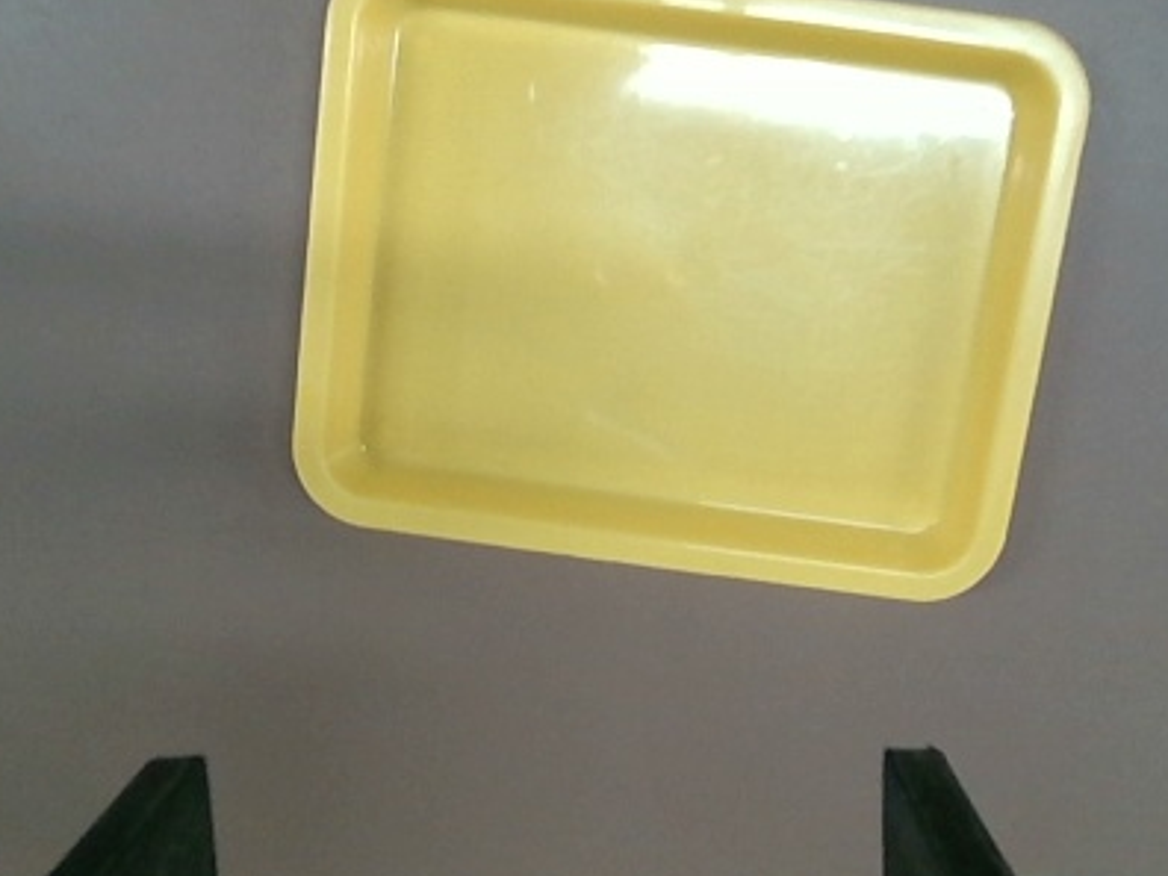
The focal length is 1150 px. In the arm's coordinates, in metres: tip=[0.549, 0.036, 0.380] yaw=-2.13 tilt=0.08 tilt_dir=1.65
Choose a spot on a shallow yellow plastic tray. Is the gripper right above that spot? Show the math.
Shallow yellow plastic tray: pixel (685, 255)
Where the gripper would land: (645, 349)
Gap right in the picture ≈ 0.019 m
Gap up in the picture ≈ 0.045 m
Picture right, in the arm's axes = (cos(yaw), sin(yaw)) = (cos(-2.13), sin(-2.13)) = (-0.531, -0.848)
Picture up, in the arm's axes = (-sin(yaw), cos(yaw)) = (0.848, -0.531)
Move = gap right × picture right + gap up × picture up = 0.019 × (-0.531, -0.848) + 0.045 × (0.848, -0.531) = (0.028, -0.040) m
Goal = tip + move = (0.549, 0.036) + (0.028, -0.040) = (0.577, -0.004) m
Length of the move = √(0.028² + (-0.040)²) = 0.049 m
Lined up (within 0.02 m)? 0.049 ≥ 0.02, so no
